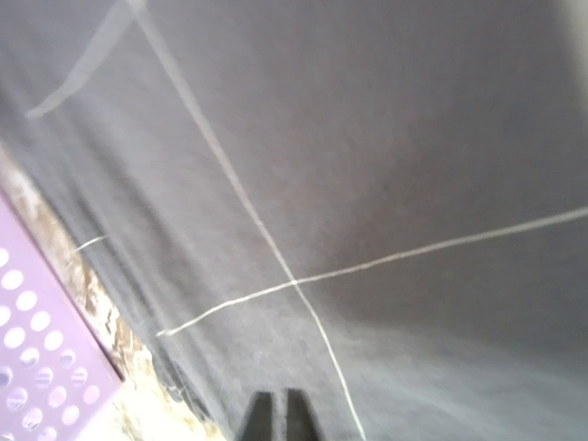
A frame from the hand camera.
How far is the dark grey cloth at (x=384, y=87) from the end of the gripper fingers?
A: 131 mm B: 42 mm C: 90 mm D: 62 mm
C
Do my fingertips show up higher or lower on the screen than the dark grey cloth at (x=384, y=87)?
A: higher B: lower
B
